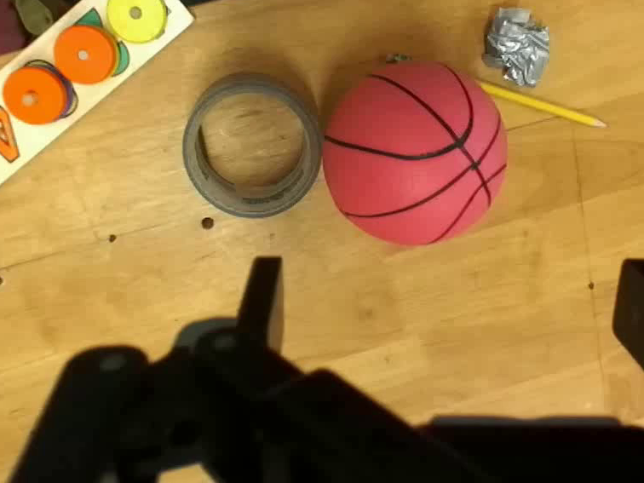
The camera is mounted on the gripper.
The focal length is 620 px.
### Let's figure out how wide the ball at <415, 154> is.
~11.0 centimetres

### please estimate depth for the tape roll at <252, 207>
~43.0 centimetres

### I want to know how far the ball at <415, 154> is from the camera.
~35.2 centimetres

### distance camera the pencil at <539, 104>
~46.8 centimetres

